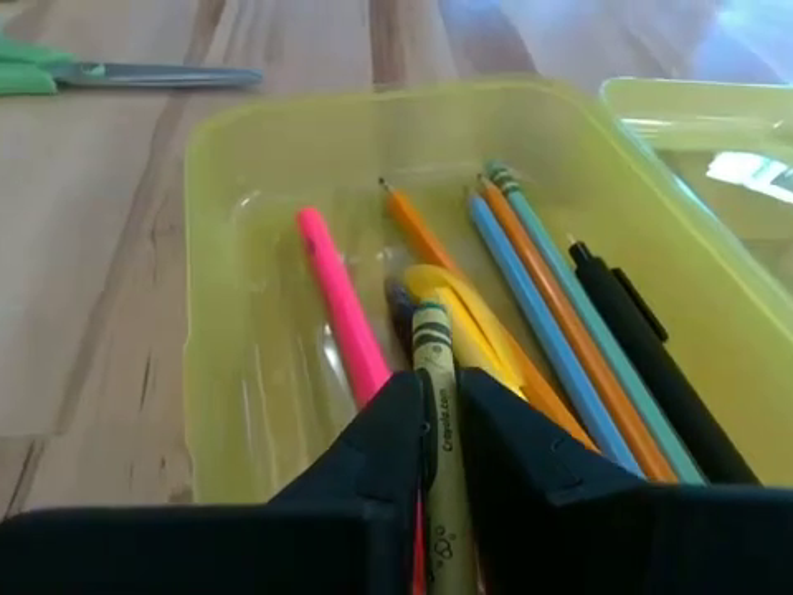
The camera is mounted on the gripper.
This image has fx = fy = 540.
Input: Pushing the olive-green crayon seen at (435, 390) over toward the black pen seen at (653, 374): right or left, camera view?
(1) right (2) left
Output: (1) right
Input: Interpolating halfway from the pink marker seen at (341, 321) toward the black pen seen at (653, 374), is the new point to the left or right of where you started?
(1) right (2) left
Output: (1) right
